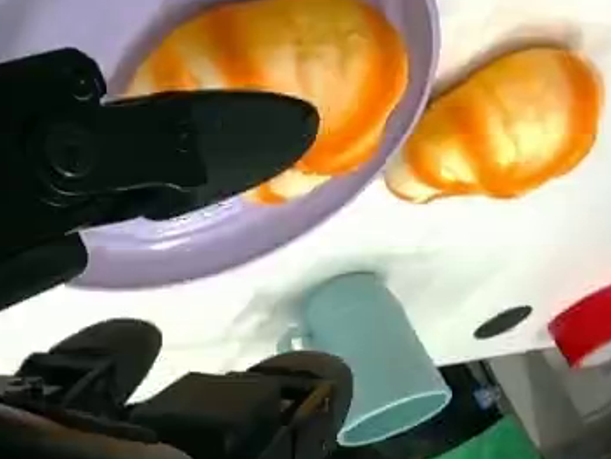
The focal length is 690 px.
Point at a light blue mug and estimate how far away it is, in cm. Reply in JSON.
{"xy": [374, 355], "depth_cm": 42.7}
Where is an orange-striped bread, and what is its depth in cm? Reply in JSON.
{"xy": [288, 56], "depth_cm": 23.0}
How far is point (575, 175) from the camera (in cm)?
44.3
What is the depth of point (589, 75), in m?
0.31
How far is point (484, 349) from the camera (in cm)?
71.3
